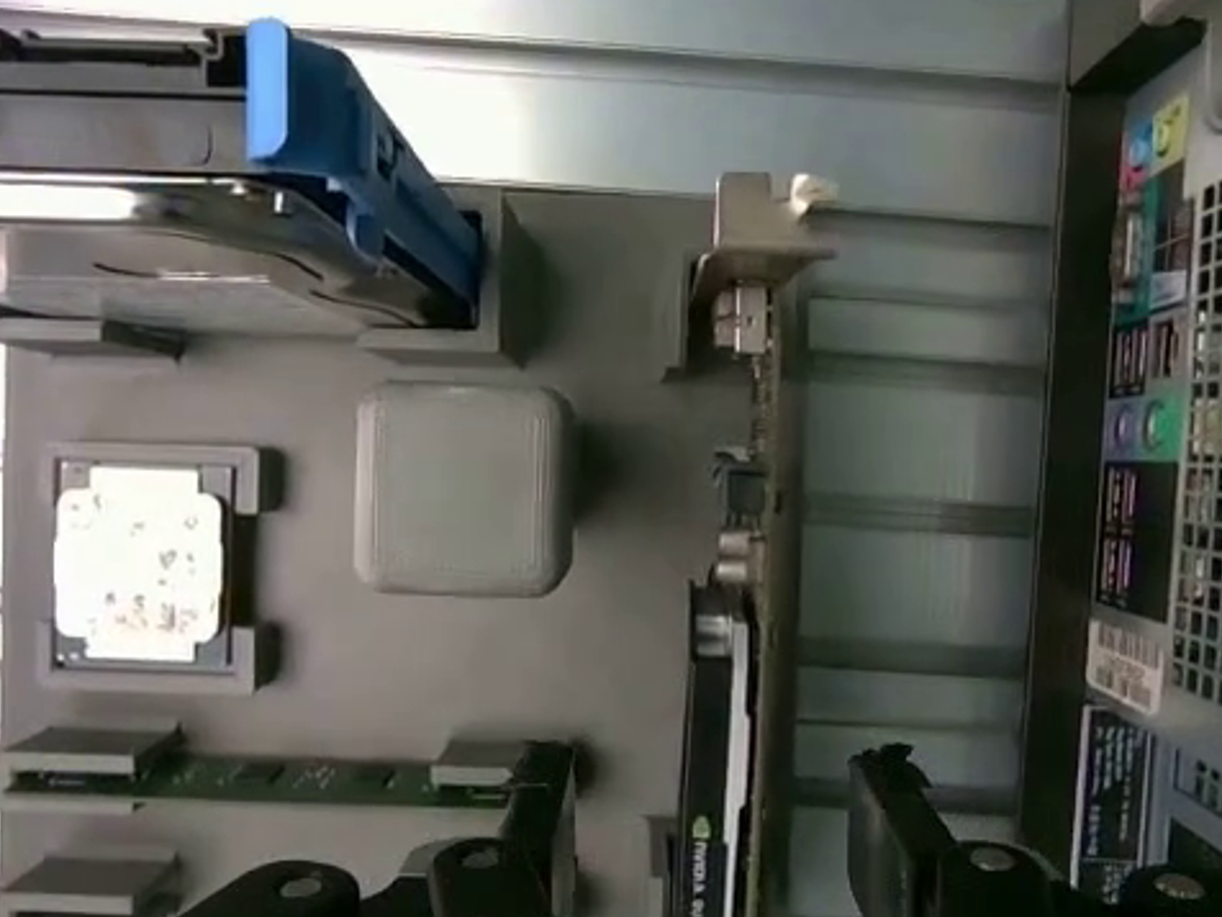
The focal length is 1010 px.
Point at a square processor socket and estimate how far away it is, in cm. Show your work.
Position in the image: (155, 522)
Endpoints: (155, 688), (161, 447)
Size in pixels = √((161 − 155)² + (688 − 447)²) = 241 px
Physical size ≈ 6.3 cm
Distance = focal length × physical size / size in pixels = 1010 × 6.3 / 241 = 26.4 cm
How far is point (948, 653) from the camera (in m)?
0.28
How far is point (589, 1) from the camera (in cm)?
27.9
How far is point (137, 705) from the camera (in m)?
0.27
